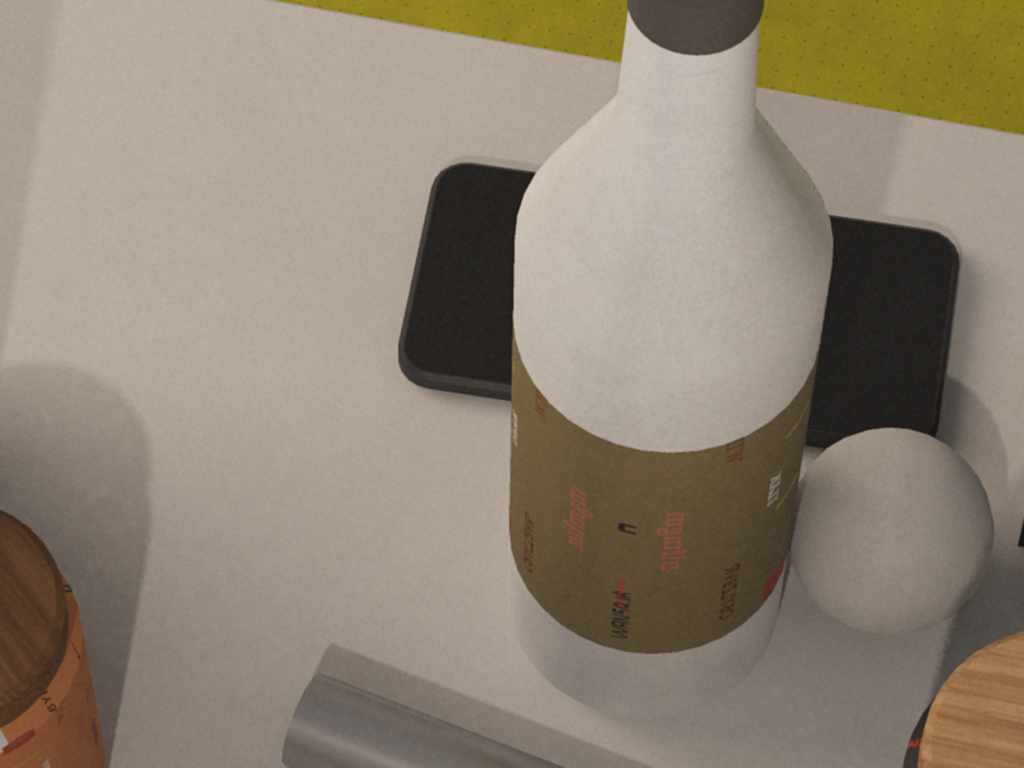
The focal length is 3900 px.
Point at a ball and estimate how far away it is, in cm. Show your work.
Pixel: (891, 531)
Opposite edges: (877, 632), (909, 430)
Size in pixels = sqrt((909 - 877)^2 + (632 - 430)^2) = 205 px
Physical size ≈ 5.6 cm
Distance = focal length * physical size / size in pixels = 3900 * 5.6 / 205 = 106.5 cm
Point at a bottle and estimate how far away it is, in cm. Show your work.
Pixel: (662, 373)
Opposite edges: (512, 354), (816, 362)
Size in pixels = sqrt((816 - 512)^2 + (362 - 354)^2) = 304 px
Physical size ≈ 7.5 cm
Distance = focal length * physical size / size in pixels = 3900 * 7.5 / 304 = 96.2 cm
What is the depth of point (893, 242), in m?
1.143
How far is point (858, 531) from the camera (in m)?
1.046
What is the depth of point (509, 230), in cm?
114.4
